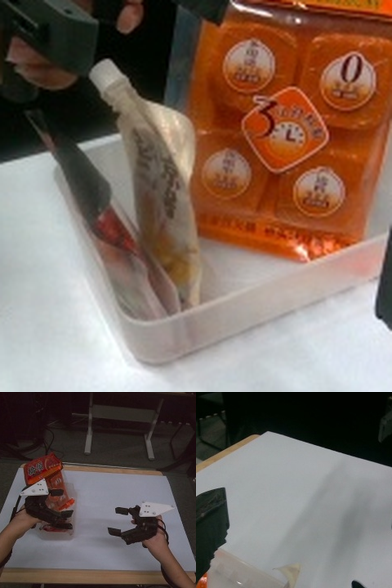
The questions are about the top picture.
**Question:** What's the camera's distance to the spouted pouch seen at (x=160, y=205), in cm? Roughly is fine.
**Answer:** 30 centimeters

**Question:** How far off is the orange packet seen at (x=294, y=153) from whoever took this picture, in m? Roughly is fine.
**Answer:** 0.38 meters

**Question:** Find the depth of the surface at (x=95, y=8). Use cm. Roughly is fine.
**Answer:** 28 centimeters

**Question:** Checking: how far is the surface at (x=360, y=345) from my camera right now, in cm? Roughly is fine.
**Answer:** 34 centimeters

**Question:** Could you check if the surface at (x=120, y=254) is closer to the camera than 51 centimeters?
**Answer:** yes

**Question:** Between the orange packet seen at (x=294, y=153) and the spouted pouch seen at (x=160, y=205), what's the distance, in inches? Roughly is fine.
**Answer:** 5 inches

